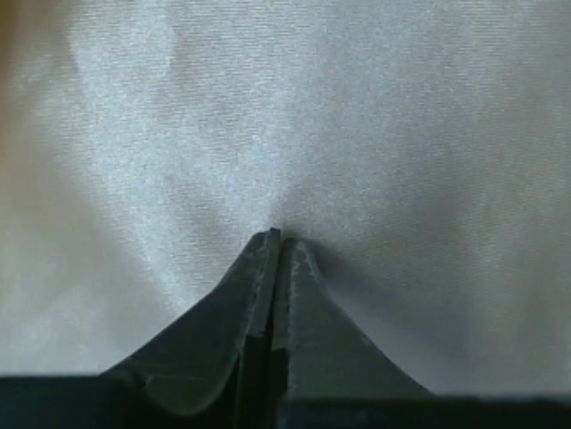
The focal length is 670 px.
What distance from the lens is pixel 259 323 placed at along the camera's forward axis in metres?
0.097

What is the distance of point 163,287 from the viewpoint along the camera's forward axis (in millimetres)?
163

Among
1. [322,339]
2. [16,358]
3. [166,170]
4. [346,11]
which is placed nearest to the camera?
[322,339]

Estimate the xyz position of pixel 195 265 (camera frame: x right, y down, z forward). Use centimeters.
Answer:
(-2.1, 1.2, 15.9)

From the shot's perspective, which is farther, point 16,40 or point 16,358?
point 16,358

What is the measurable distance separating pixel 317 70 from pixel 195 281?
5.7 cm

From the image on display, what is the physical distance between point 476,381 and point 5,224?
120mm

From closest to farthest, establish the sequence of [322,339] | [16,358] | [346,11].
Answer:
1. [322,339]
2. [346,11]
3. [16,358]

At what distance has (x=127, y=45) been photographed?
5.86 inches

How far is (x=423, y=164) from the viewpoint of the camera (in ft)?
0.452

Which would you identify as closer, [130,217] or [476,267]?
[476,267]

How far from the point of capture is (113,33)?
0.149 meters

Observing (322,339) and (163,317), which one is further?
(163,317)

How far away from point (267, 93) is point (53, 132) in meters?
0.055

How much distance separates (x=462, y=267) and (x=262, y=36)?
0.065m

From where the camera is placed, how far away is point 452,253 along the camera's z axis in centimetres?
14.1

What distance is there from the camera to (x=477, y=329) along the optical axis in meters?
0.144

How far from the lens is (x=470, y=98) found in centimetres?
13.2

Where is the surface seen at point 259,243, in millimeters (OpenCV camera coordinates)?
(-5, 6, 138)

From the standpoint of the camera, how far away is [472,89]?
131mm

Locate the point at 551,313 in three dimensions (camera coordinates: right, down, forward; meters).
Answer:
(0.056, 0.021, 0.139)

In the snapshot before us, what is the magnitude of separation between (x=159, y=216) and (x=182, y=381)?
86mm

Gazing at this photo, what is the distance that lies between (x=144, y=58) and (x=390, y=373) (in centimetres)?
9.7
